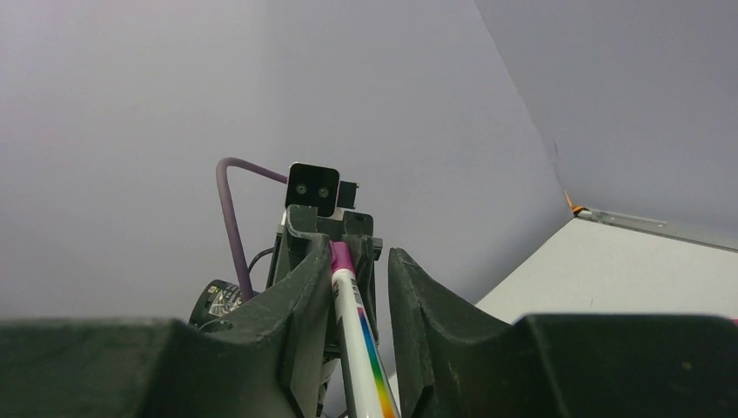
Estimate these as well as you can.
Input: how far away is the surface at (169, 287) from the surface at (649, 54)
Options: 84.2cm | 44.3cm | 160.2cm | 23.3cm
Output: 84.2cm
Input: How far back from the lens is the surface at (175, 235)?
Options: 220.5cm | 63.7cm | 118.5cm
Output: 63.7cm
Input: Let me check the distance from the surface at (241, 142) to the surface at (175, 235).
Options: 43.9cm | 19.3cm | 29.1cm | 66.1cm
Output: 19.3cm
